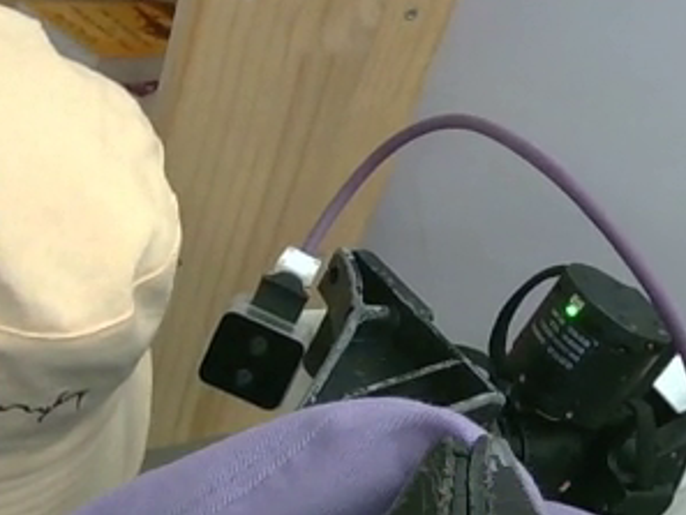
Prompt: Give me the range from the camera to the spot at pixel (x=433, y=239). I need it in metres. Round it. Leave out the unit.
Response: 0.94

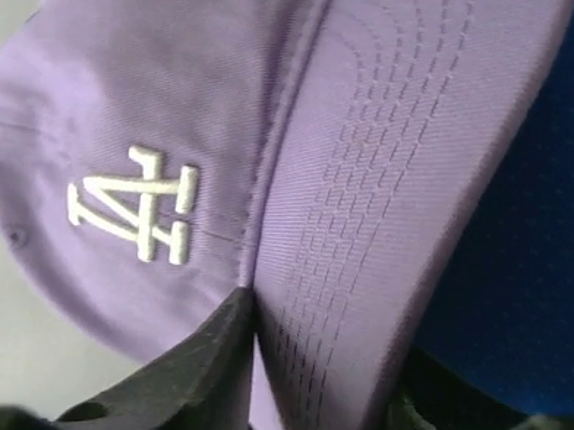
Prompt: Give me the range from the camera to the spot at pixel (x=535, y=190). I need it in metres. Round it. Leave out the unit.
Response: 0.11

